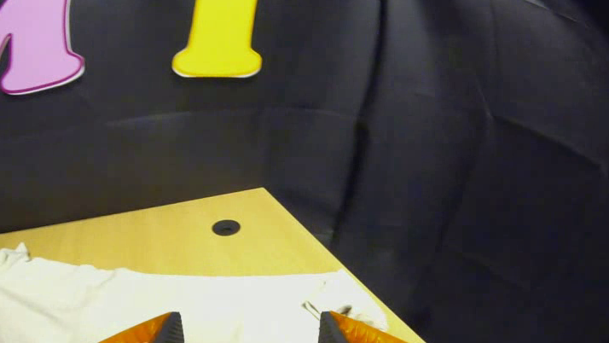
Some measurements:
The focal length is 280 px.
sensor-to-table at (176, 235) distance (millimetres): 413
depth excess of the spot at (302, 80) over the garment at (57, 311) (millimetres): 346
viewer distance to the spot at (237, 136) (millimetres): 522
Distance (the garment at (57, 311), the table at (176, 235)) (millimetres): 250
distance from camera to the spot at (215, 124) (millimetres): 483
